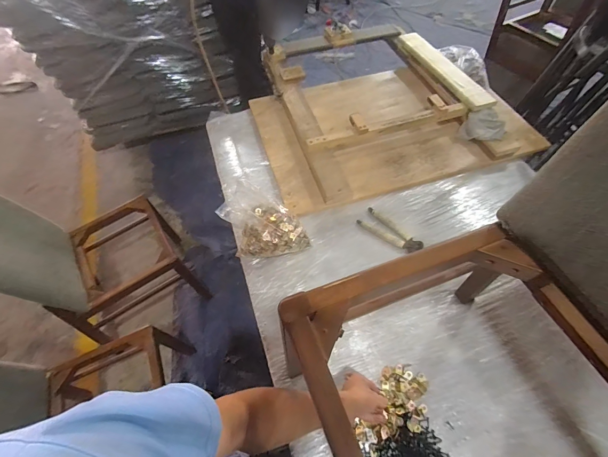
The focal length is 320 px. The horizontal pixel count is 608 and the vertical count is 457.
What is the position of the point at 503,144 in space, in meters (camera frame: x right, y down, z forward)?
(0.660, -0.276, 1.041)

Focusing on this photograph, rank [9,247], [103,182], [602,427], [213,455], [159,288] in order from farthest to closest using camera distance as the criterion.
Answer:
1. [103,182]
2. [159,288]
3. [9,247]
4. [602,427]
5. [213,455]

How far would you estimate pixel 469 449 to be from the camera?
638mm

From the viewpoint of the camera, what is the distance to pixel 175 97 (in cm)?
216.7

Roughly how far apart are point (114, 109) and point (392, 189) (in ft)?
6.452

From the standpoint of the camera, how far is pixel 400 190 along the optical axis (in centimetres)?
101.1

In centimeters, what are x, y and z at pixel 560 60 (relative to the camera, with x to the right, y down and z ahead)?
(93.8, -61.4, 115.4)

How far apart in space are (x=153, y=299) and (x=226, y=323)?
42.8 cm

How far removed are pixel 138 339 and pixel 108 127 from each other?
1610 mm

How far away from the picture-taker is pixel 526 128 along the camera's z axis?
1.135 metres

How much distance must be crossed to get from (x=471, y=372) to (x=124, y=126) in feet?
7.885

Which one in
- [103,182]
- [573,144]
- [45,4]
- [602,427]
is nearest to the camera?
[573,144]

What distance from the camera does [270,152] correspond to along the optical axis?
43.21 inches

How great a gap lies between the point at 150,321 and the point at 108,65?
1.510 meters

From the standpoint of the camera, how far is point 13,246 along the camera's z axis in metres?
1.066

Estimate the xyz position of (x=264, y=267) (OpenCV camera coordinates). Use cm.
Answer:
(-11.2, 11.1, 89.2)

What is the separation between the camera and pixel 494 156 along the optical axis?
102.8 cm

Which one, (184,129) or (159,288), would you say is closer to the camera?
(159,288)

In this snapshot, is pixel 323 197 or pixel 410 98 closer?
pixel 323 197

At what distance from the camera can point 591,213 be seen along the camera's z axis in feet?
1.148

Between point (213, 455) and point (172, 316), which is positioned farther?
point (172, 316)

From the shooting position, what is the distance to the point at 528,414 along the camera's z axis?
0.673 metres

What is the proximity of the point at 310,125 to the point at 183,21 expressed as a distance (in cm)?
131.0
